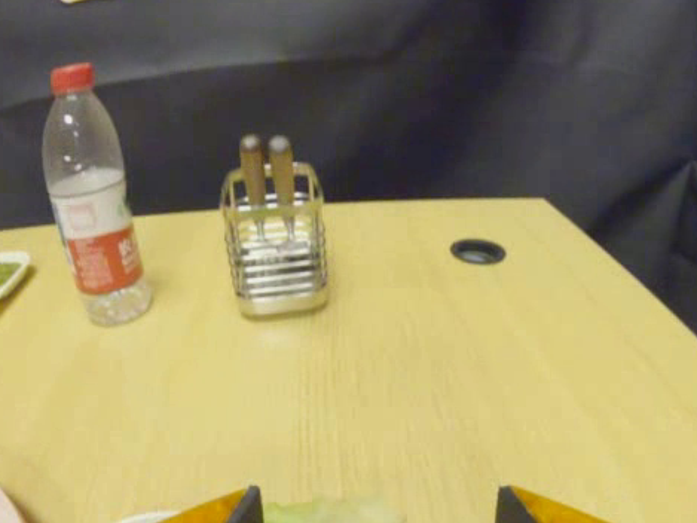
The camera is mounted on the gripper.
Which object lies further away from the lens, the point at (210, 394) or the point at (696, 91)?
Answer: the point at (696, 91)
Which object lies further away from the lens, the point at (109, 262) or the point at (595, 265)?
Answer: the point at (595, 265)
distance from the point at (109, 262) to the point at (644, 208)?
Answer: around 78.2 cm
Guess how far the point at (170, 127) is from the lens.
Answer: around 63.2 cm
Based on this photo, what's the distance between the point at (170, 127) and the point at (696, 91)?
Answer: around 82.1 cm
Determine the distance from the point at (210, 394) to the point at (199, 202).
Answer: around 46.0 cm
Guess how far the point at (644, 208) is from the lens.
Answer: around 70.0 cm
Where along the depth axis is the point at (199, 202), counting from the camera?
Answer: around 69.2 cm
